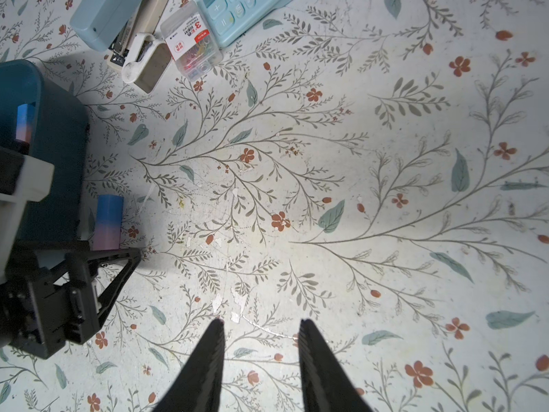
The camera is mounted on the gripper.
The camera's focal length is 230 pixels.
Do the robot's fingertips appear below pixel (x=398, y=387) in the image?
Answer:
no
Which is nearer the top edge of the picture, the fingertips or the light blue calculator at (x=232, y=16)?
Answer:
the light blue calculator at (x=232, y=16)
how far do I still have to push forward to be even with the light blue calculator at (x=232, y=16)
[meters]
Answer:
0.253
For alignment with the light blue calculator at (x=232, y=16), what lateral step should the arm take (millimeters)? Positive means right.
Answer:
-38
